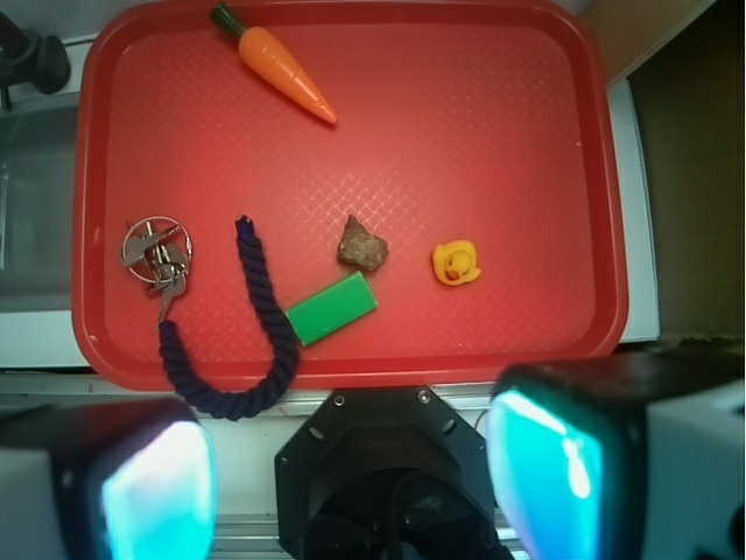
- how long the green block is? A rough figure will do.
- 0.06 meters
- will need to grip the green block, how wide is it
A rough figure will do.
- 0.03 meters
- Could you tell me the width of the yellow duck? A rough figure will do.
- 0.03 meters
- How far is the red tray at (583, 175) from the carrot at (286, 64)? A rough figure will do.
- 0.25 meters
